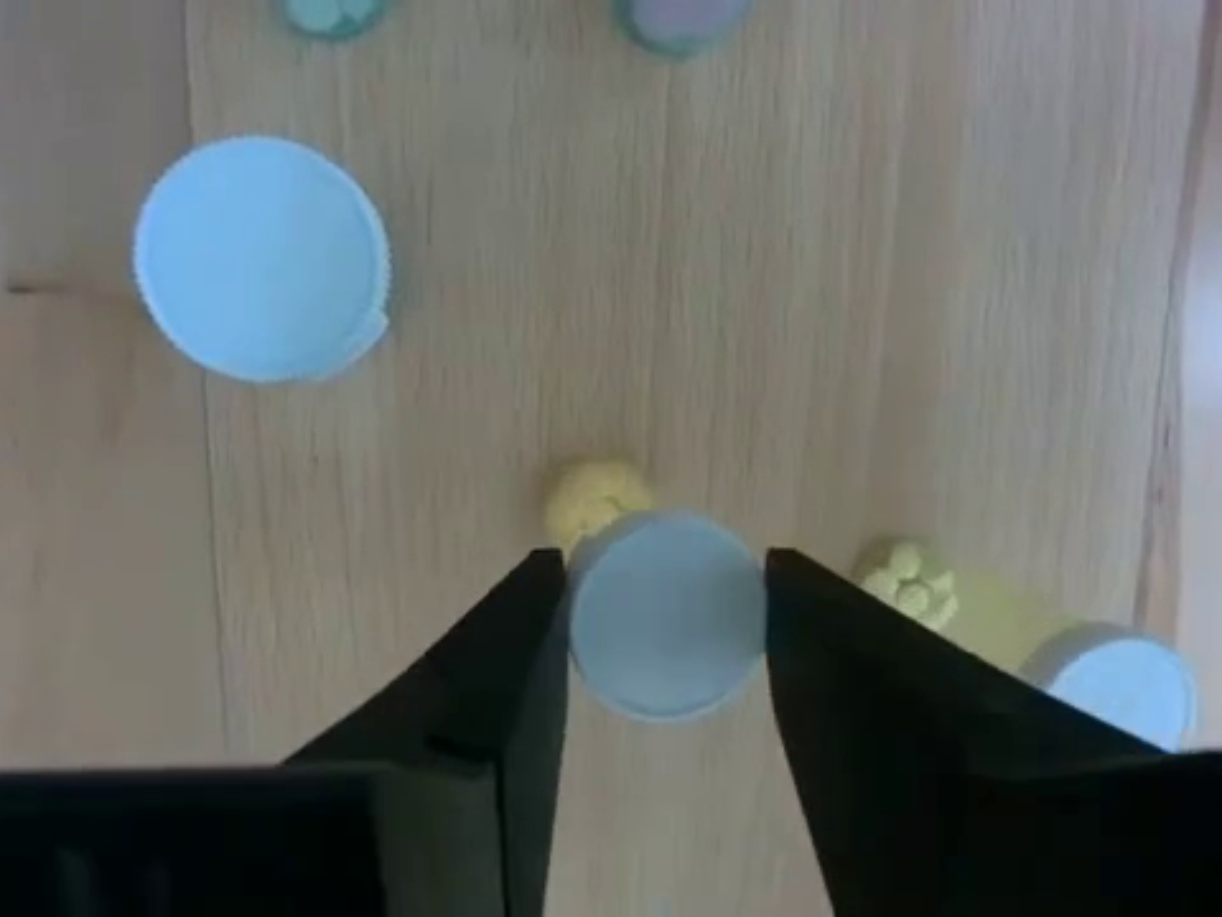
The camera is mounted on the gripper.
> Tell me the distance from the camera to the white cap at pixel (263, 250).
8.9 cm.
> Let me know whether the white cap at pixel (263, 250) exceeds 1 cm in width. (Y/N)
Y.
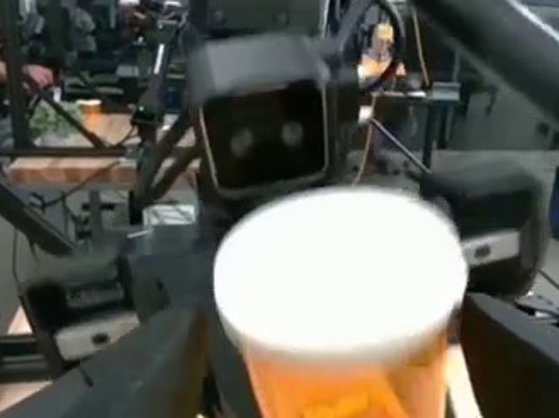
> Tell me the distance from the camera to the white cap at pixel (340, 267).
9.7 cm.
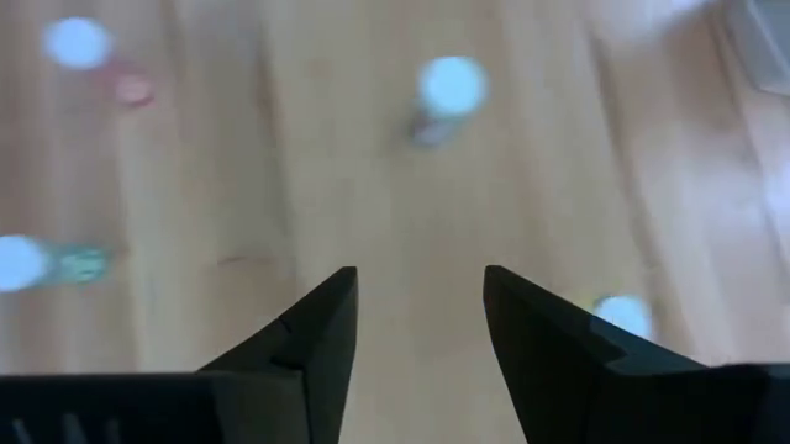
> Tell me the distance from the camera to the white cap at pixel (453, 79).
17.3 cm.
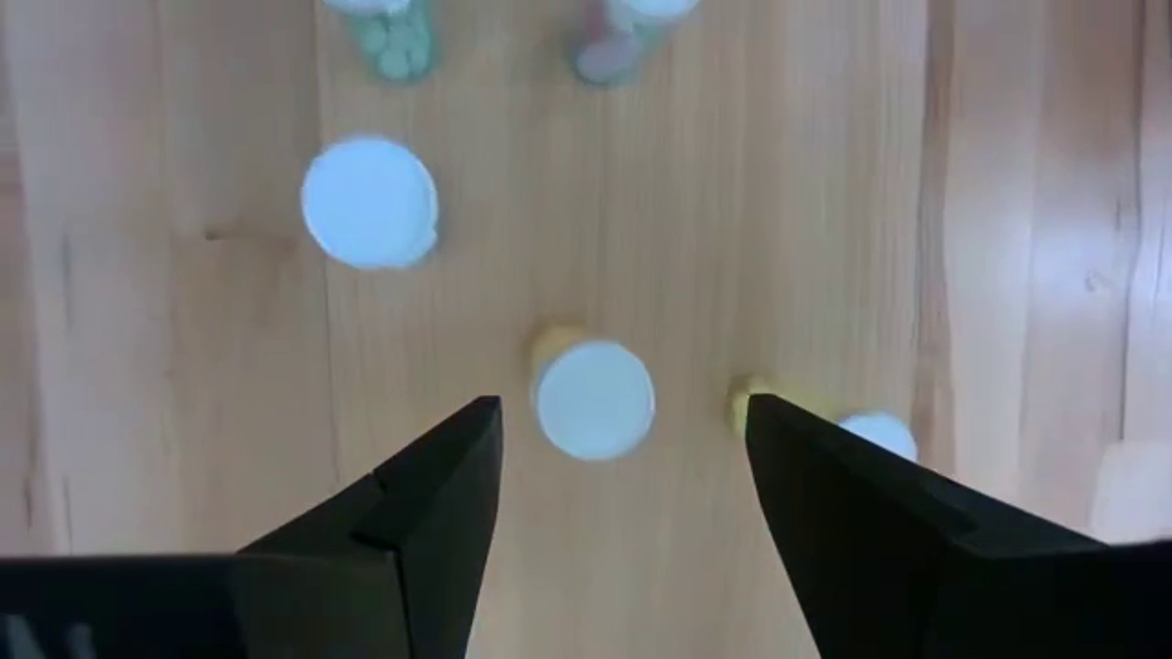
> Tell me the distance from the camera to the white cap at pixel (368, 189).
11.9 cm.
